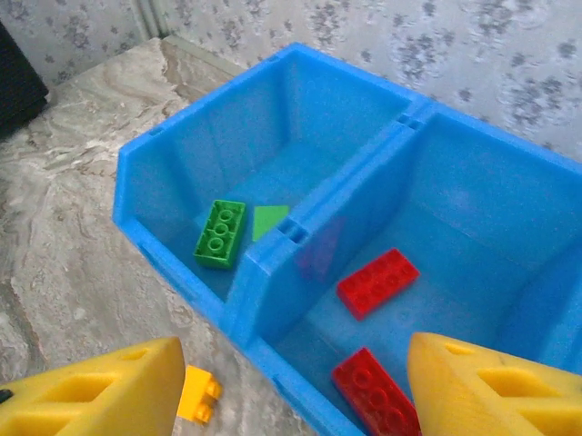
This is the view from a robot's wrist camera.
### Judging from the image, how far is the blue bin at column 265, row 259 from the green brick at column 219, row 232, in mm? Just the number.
137

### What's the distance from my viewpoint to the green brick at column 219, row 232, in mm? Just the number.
335

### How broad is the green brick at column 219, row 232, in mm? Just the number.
35

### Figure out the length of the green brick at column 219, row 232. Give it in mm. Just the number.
67

